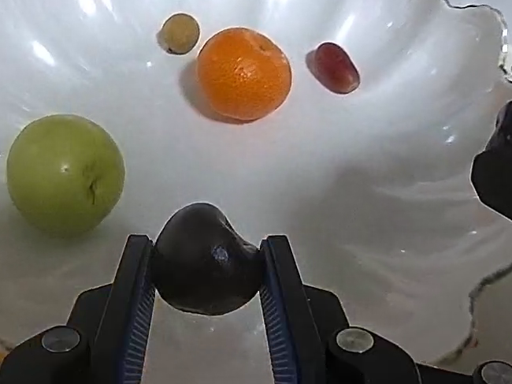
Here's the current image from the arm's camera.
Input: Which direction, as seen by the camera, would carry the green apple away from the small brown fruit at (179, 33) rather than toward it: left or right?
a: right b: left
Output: b: left
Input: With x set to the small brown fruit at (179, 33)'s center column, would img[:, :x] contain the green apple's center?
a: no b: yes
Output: b: yes
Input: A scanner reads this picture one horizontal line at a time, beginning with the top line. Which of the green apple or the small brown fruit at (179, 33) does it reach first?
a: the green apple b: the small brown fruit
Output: b: the small brown fruit
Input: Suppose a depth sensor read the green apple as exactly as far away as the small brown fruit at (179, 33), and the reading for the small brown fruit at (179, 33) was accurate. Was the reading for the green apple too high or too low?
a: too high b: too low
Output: a: too high
